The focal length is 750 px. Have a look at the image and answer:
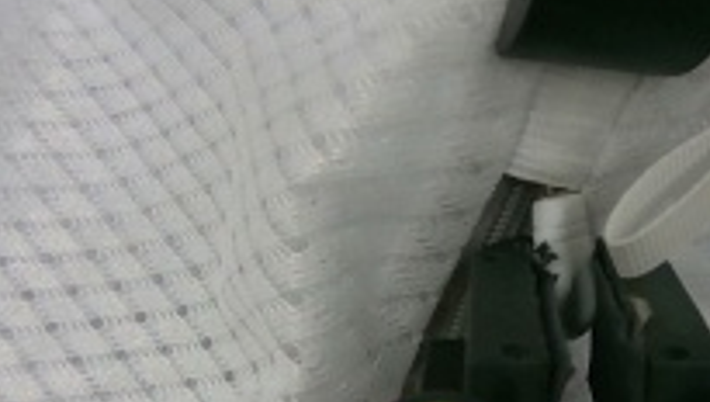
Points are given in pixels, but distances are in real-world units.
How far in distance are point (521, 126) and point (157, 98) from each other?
9.3 centimetres

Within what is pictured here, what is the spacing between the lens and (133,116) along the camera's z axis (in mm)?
165

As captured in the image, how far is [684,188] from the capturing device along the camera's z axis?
0.276ft

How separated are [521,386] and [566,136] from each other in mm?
35

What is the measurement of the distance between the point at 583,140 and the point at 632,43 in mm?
13

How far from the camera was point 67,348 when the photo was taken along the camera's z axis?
138mm

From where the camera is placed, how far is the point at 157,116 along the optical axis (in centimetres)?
16.3

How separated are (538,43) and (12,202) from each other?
11.0 centimetres

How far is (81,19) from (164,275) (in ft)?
0.23

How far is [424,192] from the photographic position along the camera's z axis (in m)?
0.10

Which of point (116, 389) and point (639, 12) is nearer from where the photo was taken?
point (639, 12)

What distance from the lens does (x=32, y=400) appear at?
5.23 inches

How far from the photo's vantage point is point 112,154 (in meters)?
0.16

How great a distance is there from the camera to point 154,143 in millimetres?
160

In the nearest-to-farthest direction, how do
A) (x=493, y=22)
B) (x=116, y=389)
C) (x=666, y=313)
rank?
(x=666, y=313), (x=493, y=22), (x=116, y=389)

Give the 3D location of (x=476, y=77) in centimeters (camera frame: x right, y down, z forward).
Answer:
(1.6, -1.6, 9.7)

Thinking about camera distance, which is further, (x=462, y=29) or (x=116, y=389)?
(x=116, y=389)

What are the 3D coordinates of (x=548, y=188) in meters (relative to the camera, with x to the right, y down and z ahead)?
(0.025, -0.002, 0.094)

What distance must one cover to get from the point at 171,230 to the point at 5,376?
0.04 metres

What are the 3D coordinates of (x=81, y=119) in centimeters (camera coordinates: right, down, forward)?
(-5.4, -1.6, 16.7)

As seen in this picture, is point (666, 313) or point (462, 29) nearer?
point (666, 313)

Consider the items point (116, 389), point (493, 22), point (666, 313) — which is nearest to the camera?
point (666, 313)

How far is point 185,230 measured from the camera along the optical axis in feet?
0.49
